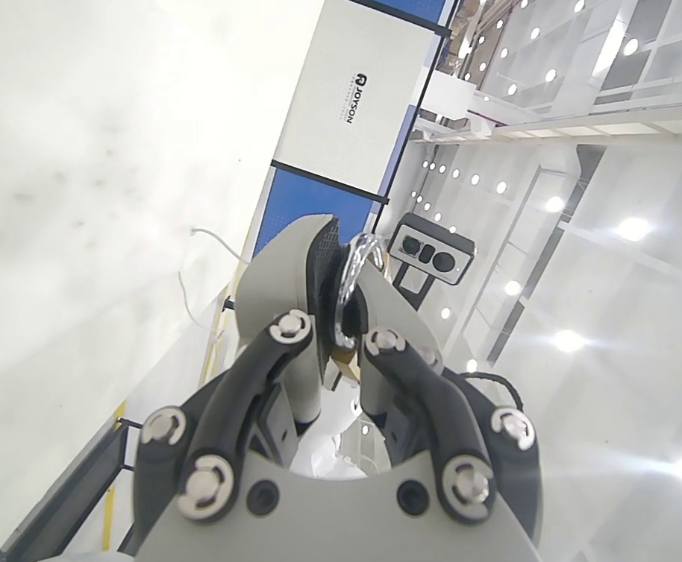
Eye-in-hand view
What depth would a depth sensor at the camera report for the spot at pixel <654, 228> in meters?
About 3.37 m
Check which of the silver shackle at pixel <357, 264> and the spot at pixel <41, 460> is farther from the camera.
The spot at pixel <41, 460>
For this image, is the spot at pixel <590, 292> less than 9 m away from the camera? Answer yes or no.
Yes
